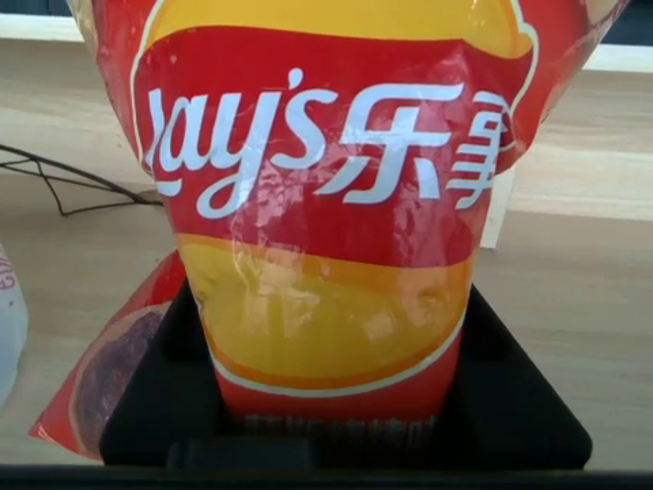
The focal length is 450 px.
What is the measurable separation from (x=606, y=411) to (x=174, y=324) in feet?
0.90

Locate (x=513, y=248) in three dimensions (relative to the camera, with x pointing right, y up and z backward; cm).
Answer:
(17.7, -0.3, -44.1)

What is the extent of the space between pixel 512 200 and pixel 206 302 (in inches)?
19.76

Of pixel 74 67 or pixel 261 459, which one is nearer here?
pixel 261 459

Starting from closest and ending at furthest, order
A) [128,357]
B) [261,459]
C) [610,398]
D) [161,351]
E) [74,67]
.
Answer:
[261,459]
[161,351]
[128,357]
[610,398]
[74,67]

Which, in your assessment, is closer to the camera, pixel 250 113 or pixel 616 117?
pixel 250 113

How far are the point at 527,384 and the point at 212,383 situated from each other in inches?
2.10

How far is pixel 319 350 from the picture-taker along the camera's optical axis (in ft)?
0.22

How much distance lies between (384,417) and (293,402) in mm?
15

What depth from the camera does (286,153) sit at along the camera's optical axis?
0.203ft

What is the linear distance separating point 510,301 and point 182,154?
1.122ft

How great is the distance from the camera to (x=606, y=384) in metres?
0.29

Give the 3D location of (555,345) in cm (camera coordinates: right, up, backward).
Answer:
(15.5, -6.8, -31.8)

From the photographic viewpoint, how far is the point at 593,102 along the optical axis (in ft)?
1.52

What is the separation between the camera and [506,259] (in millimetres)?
421

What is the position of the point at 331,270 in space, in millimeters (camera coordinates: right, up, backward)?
(1, -4, -64)

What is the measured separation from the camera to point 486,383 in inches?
3.07

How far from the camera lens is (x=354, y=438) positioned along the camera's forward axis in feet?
0.24

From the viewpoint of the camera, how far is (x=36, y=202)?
443mm

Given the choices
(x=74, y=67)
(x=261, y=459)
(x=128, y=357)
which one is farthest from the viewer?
(x=74, y=67)

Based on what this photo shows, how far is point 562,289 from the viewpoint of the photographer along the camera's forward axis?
0.38 metres

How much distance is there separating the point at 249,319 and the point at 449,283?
0.03m

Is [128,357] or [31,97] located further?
[31,97]
